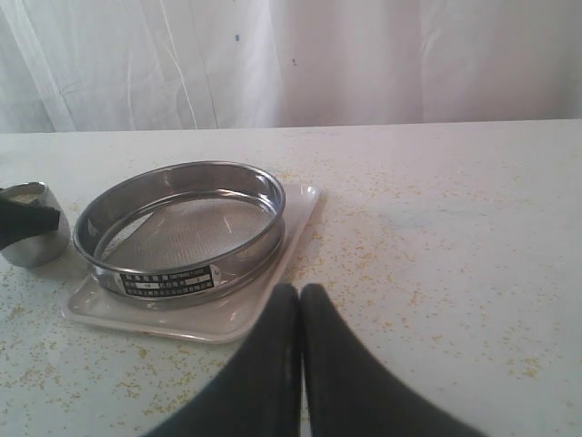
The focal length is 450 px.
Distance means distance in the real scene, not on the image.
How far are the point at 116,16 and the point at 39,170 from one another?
11.85 inches

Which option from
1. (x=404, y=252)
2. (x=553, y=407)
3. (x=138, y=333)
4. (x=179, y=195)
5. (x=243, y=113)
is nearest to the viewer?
(x=553, y=407)

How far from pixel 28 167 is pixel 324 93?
0.502 m

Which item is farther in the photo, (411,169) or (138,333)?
(411,169)

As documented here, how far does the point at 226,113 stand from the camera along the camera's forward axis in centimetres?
83.4

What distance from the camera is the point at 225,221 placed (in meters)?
0.507

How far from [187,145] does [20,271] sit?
1.076ft

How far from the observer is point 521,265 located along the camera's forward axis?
15.43 inches

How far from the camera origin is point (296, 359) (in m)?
0.095

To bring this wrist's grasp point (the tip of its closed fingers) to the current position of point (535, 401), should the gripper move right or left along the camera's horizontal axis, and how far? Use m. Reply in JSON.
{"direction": "right", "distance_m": 0.152}

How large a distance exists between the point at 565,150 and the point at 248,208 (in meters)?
0.396

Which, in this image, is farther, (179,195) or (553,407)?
(179,195)

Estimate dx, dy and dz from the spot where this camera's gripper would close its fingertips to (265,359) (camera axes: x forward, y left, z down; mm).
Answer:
(-39, 6, -5)

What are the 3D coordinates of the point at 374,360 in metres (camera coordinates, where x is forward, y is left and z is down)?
(0.079, -0.015, 0.028)

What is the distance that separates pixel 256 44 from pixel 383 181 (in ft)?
1.125

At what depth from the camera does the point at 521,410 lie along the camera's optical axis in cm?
28.1

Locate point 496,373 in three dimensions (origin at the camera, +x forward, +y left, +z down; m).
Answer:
(0.305, -0.139, 0.117)

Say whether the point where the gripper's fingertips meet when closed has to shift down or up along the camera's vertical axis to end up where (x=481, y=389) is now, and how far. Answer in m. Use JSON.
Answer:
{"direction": "down", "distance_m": 0.090}

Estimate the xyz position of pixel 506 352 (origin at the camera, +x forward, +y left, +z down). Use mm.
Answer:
(318, -152, 107)

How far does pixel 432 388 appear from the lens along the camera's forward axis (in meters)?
0.302

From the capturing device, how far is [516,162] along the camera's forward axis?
1.795 ft

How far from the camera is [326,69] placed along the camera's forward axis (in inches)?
28.42

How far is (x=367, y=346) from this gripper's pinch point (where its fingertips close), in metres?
0.237

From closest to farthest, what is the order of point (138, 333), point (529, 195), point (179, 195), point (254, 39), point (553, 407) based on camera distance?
point (553, 407) → point (138, 333) → point (529, 195) → point (179, 195) → point (254, 39)

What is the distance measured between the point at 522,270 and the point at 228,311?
0.253 meters

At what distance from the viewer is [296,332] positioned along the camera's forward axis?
0.094m

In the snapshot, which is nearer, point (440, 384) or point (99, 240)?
point (440, 384)
